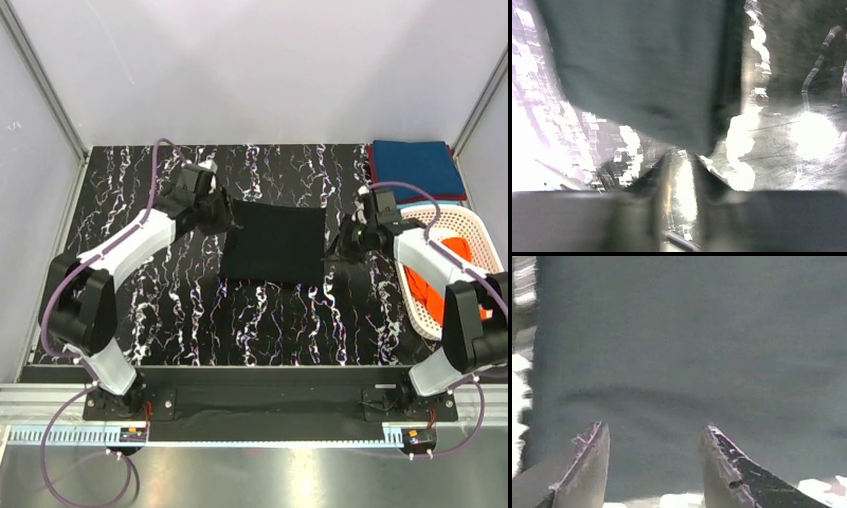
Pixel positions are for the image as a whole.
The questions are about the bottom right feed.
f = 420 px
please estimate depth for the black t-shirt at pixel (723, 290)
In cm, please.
28.2 cm
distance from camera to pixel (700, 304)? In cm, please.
27.7 cm
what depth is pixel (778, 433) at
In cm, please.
33.9 cm
